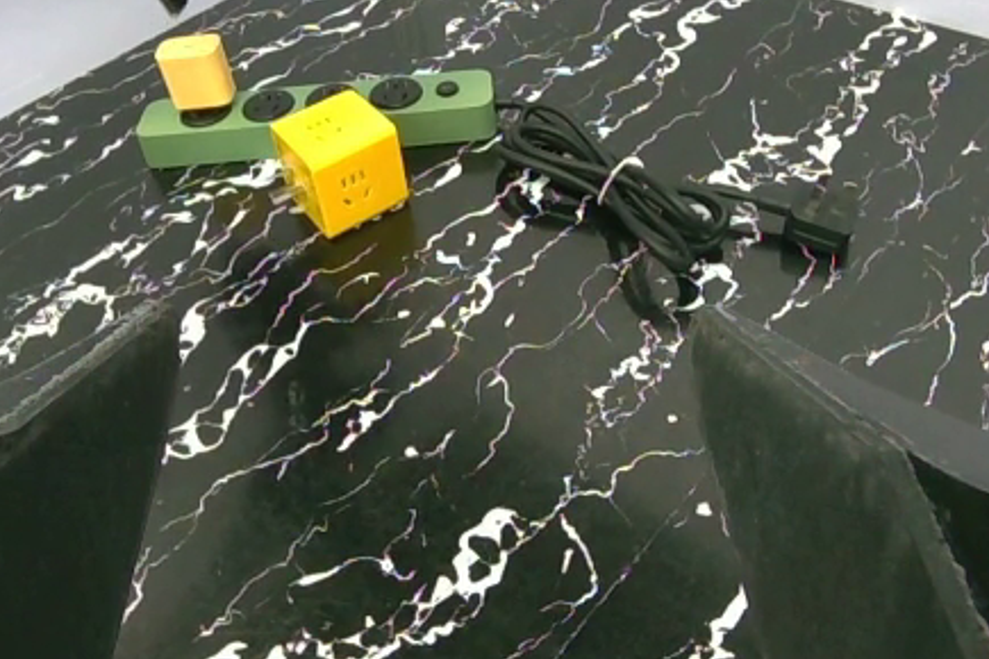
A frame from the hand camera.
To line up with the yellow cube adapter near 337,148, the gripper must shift left.
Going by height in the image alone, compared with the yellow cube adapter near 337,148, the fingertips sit lower.
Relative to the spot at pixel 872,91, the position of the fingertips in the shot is lower.
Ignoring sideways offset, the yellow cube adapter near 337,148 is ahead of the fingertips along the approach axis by 28 cm.
